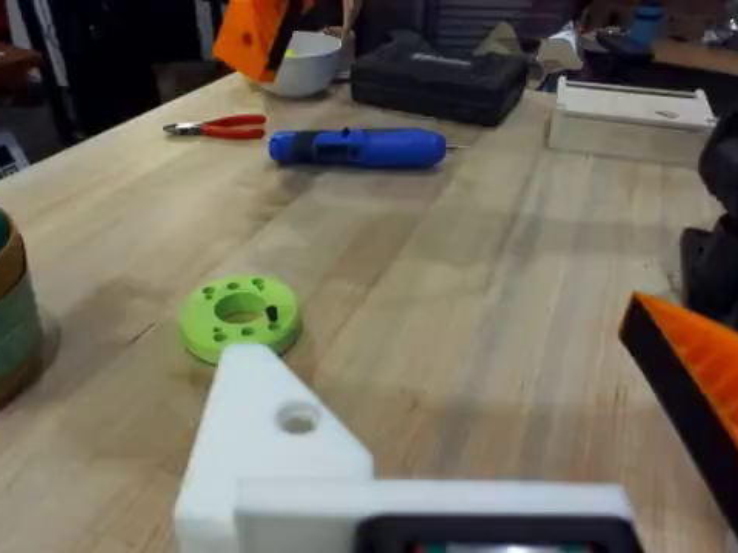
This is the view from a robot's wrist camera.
how far is the screwdriver at [359, 149] from the spot at pixel [279, 145] in real life 93 mm
Farther one, the screwdriver at [359, 149] or the spot at pixel [168, 85]? the spot at pixel [168, 85]
Does the spot at pixel [561, 238] sit beyond the 320 mm mark from the camera? yes
Along the viewing direction, how far away is the spot at pixel [359, 177]? 650 mm
Checking: how far is the spot at pixel [279, 145] from my camera right now? 649 mm
Tell me how far into the scene the spot at pixel [462, 303] sits, measured from the camera. 464 mm
